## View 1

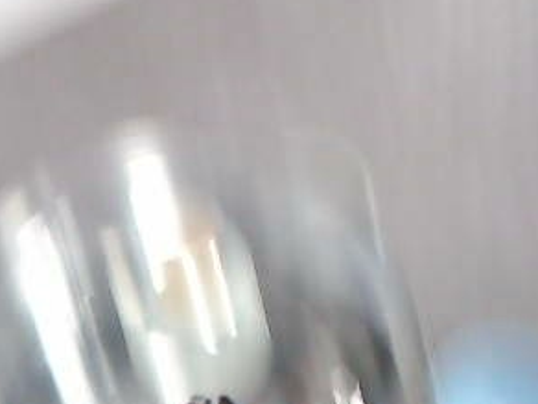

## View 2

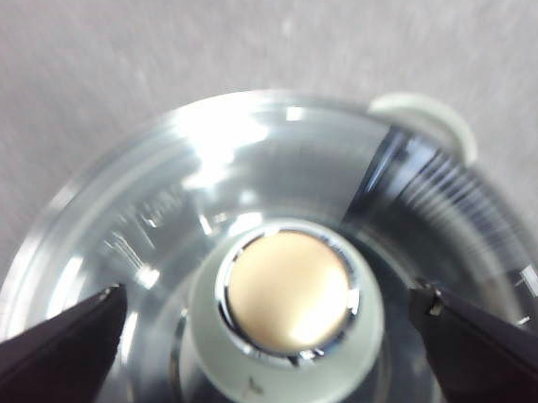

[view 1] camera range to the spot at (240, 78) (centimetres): 75.3
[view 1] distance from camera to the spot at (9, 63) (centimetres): 75.2
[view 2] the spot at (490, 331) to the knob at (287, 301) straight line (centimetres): 5.7
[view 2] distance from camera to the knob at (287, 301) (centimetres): 13.3
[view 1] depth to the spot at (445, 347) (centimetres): 56.3
